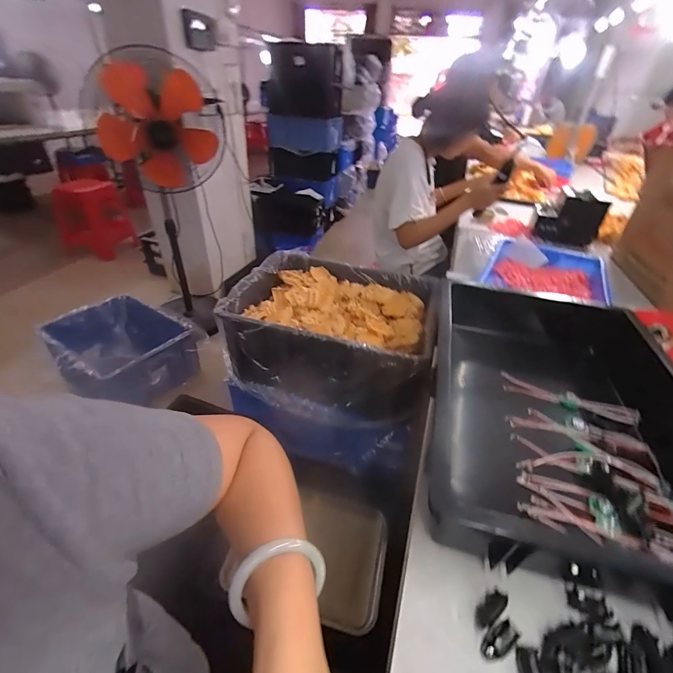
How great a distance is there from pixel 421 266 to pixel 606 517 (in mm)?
1077

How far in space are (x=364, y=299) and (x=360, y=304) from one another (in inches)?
1.31

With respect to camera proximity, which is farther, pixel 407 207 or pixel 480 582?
pixel 407 207

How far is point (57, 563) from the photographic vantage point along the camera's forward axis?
0.16 metres

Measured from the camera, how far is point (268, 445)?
1.121 ft

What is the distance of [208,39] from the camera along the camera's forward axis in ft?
5.80

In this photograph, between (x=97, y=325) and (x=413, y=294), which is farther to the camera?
(x=97, y=325)

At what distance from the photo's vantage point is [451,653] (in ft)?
0.94

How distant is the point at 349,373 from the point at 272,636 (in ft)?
2.10

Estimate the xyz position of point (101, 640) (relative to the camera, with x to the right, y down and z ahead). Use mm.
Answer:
(-129, 167, 189)

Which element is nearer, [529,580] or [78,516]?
[78,516]

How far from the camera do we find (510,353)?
0.64m

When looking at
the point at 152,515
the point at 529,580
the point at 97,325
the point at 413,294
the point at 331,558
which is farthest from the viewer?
the point at 97,325

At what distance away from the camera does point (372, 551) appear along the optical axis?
800 mm

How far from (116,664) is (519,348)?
0.66 meters

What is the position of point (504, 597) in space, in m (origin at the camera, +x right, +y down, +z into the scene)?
(0.152, 0.236, 0.309)

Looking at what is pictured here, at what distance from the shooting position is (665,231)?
0.81m

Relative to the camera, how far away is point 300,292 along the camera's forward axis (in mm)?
975

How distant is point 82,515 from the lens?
0.17 m

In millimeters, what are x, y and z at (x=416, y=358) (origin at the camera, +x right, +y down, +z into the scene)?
(171, 47, 735)

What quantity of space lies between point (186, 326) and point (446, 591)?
1535mm

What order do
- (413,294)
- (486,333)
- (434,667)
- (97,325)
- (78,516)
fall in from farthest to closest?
(97,325), (413,294), (486,333), (434,667), (78,516)

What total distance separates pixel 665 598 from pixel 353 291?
2.910 feet
